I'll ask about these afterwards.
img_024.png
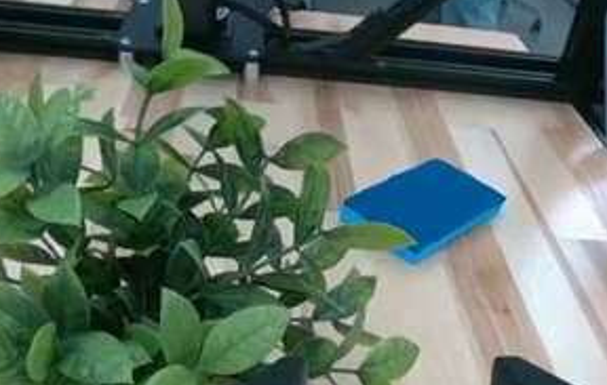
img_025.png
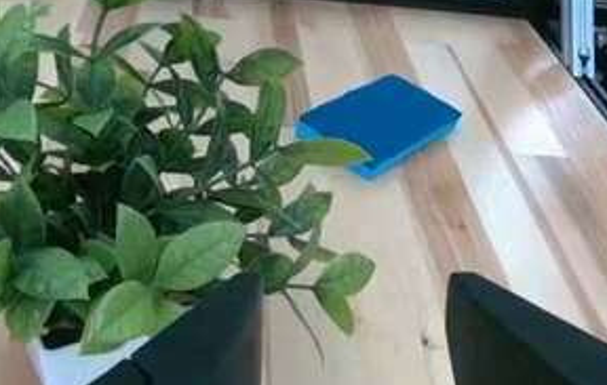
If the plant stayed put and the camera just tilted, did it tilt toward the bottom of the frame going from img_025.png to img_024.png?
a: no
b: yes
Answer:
a
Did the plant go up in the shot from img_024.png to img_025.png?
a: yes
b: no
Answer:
a
